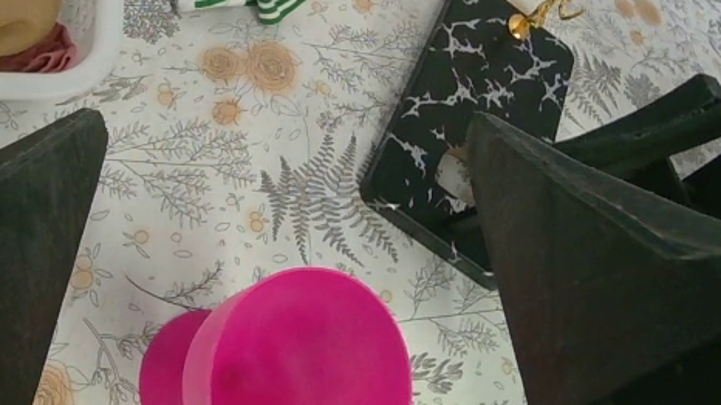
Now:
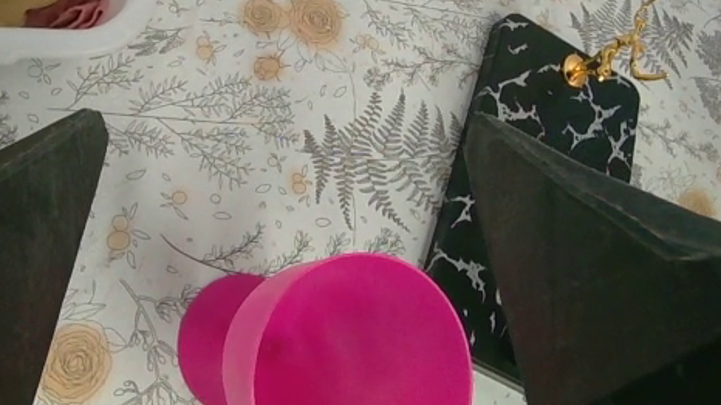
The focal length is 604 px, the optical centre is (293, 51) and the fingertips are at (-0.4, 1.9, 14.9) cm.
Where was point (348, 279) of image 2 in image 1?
[298, 296]
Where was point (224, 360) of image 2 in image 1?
[184, 389]
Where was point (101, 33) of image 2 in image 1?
[69, 76]
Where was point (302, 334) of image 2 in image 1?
[258, 358]
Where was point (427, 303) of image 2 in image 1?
[373, 316]
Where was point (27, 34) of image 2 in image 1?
out of view
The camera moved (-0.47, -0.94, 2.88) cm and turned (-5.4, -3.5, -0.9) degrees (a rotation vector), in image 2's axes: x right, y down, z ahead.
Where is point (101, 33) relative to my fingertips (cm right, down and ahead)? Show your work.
Same point in image 1: (69, 76)
Lens distortion: small
Without the rotation = (69, 76) rotated by (5.4, 3.5, 0.9) degrees = (110, 16)
Shift in y = 16 − 33 = -17 px
Pixels from centre = 16 − 51 = -35 px
Depth = (focal length × move down − pixels from centre × move ahead) ÷ shift = (604 × (-0.94) − (-35) × 2.88) ÷ (-17) = (-567.76 − (-100.8)) ÷ (-17) = -466.96 ÷ (-17) = 27.5 cm
Right of the camera = (x − centre x) × depth ÷ focal length = (101 − 293) × 27.5 ÷ 604 = -8.7 cm
Down from the camera = (y − centre y) × depth ÷ focal length = (33 − 51) × 27.5 ÷ 604 = -0.8 cm
Offset = (right, down, depth) − fingertips = (-8.7, -0.8, 27.5) − (-0.4, 1.9, 14.9) = (-8.3, -2.7, 12.6) cm
Would closing now pinch that exact spot? no
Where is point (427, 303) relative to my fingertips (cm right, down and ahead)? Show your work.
Same point in image 1: (373, 316)
Lens distortion: small
Without the rotation = (373, 316) rotated by (5.4, 3.5, 0.9) degrees = (404, 254)
Shift in y = 254 − 303 = -49 px
Pixels from centre = 254 − 51 = 203 px
Depth = (focal length × move down − pixels from centre × move ahead) ÷ shift = (604 × (-0.94) − 203 × 2.88) ÷ (-49) = (-567.76 − 584.64) ÷ (-49) = -1152.4 ÷ (-49) = 23.5 cm
Right of the camera = (x − centre x) × depth ÷ focal length = (427 − 293) × 23.5 ÷ 604 = 5.2 cm
Down from the camera = (y − centre y) × depth ÷ focal length = (303 − 51) × 23.5 ÷ 604 = 9.8 cm
Offset = (right, down, depth) − fingertips = (5.2, 9.8, 23.5) − (-0.4, 1.9, 14.9) = (5.6, 7.9, 8.6) cm
Would closing now pinch that exact spot? no
